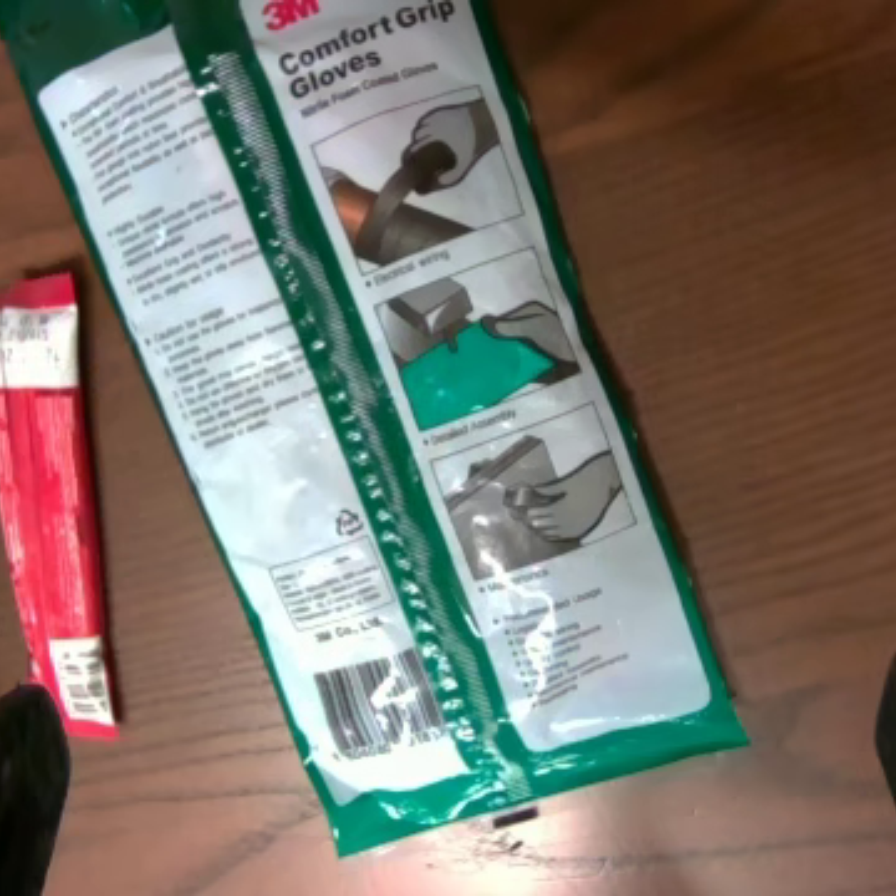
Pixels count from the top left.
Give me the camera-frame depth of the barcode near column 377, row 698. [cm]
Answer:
That's 25.4 cm.
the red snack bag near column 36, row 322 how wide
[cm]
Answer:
About 3.0 cm across.
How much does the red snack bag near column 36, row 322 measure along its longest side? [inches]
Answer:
5.8 in or so.
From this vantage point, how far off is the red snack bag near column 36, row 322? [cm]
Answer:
24.5 cm.
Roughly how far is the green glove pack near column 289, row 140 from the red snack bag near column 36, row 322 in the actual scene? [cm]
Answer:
approx 9.7 cm
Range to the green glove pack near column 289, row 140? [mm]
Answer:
Estimated at 225 mm.
